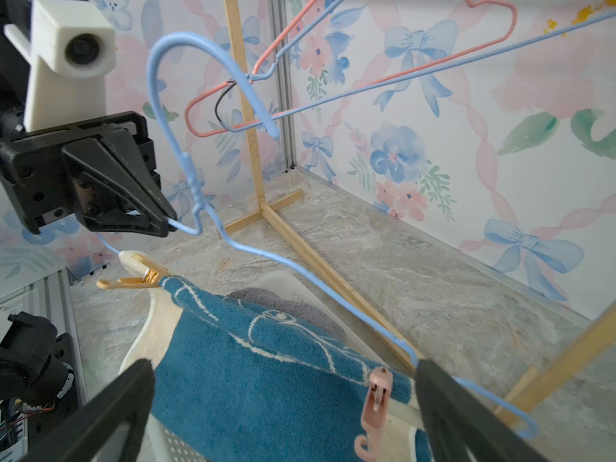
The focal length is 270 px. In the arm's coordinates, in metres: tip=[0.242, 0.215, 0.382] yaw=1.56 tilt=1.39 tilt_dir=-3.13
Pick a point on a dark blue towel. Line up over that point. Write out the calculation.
Dark blue towel: pixel (265, 379)
Spot straight below the gripper: below the picture
Error right in the picture ≈ -0.042 m
Error up in the picture ≈ 0.087 m
Picture right, in the arm's axes = (cos(yaw), sin(yaw)) = (cos(1.56), sin(1.56)) = (0.011, 1.000)
Picture up, in the arm's axes = (-sin(yaw), cos(yaw)) = (-1.000, 0.011)
Move = error right · picture right + error up · picture up = -0.042 · (0.011, 1.000) + 0.087 · (-1.000, 0.011) = (-0.087, -0.041) m
Goal = tip + move = (0.242, 0.215) + (-0.087, -0.041) = (0.155, 0.174) m
Length of the move = √((-0.087)² + (-0.041)²) = 0.096 m
Lined up before moving (within 0.02 m)? 0.096 ≥ 0.02, so no
